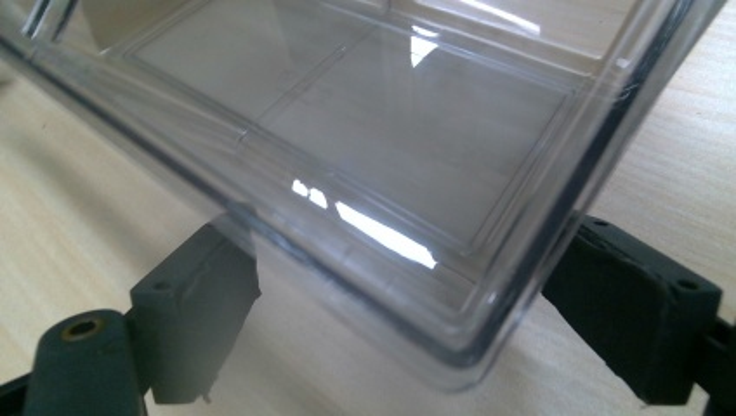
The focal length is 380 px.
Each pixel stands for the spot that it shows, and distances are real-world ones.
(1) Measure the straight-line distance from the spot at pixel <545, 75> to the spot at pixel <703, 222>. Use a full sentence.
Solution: As the crow flies, the spot at pixel <545, 75> to the spot at pixel <703, 222> is 9.4 centimeters.
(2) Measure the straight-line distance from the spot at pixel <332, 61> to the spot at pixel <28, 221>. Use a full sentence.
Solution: As the crow flies, the spot at pixel <332, 61> to the spot at pixel <28, 221> is 16.4 centimeters.
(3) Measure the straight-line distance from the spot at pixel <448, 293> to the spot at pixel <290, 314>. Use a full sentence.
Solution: As the crow flies, the spot at pixel <448, 293> to the spot at pixel <290, 314> is 5.7 centimeters.
